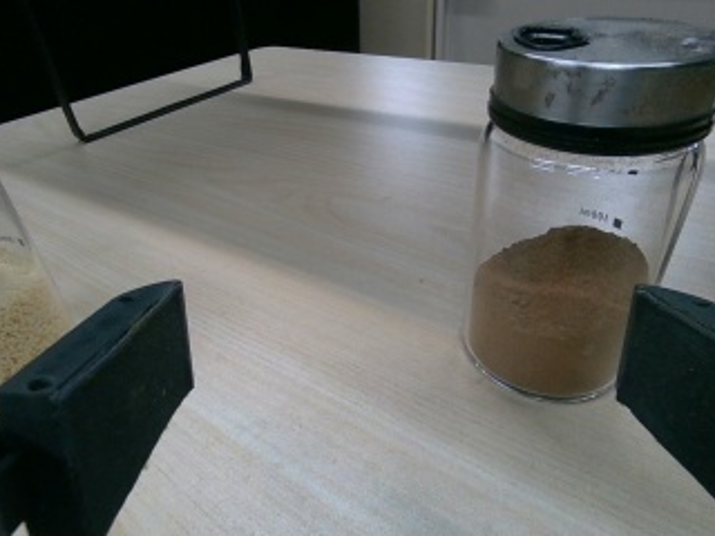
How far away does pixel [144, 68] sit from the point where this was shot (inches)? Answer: 38 in.
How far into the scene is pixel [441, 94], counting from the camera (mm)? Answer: 453 mm.
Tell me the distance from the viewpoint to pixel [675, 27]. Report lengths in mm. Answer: 123 mm.
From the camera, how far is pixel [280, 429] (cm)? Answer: 16 cm.
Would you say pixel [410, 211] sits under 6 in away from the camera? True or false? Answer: False.
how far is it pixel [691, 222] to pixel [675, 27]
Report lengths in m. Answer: 0.16 m.
